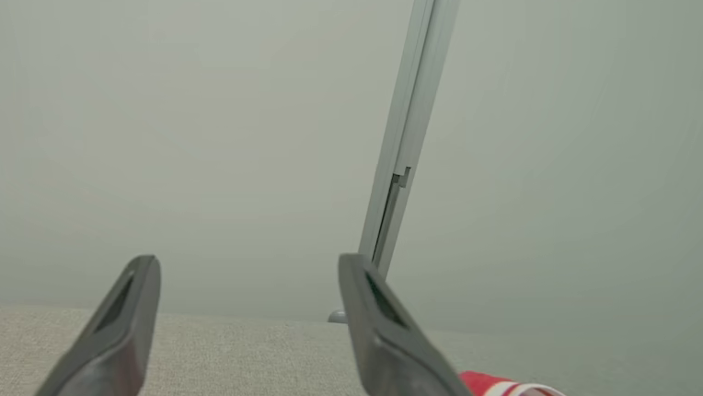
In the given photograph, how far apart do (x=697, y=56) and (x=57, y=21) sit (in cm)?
98.5

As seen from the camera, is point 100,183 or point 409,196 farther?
point 409,196

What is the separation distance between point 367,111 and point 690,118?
569 mm

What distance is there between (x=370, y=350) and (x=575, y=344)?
0.569 metres

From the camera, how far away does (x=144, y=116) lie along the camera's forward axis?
0.593 m

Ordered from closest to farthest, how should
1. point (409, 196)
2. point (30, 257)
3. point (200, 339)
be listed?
point (200, 339)
point (30, 257)
point (409, 196)

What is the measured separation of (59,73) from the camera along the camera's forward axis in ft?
1.770

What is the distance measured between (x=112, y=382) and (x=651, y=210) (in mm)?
1013

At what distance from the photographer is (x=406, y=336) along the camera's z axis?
7.9 centimetres

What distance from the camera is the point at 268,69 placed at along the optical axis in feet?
2.085

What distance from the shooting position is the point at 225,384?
334mm

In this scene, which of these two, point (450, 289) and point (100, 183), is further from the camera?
point (450, 289)

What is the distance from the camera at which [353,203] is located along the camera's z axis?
738mm

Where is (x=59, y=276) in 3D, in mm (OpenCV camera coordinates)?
(-434, 120, 608)

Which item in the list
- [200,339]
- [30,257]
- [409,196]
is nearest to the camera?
[200,339]

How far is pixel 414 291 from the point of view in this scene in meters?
0.827

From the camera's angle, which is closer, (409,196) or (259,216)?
(259,216)

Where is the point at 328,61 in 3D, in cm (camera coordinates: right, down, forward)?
(-3.2, -19.5, 66.3)

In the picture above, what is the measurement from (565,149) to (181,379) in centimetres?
72.4

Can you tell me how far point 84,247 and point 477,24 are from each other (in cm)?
67.4

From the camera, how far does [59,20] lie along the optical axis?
524 mm

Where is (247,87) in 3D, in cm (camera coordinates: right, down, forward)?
(-14.6, -15.5, 63.2)

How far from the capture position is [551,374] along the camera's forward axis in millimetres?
476
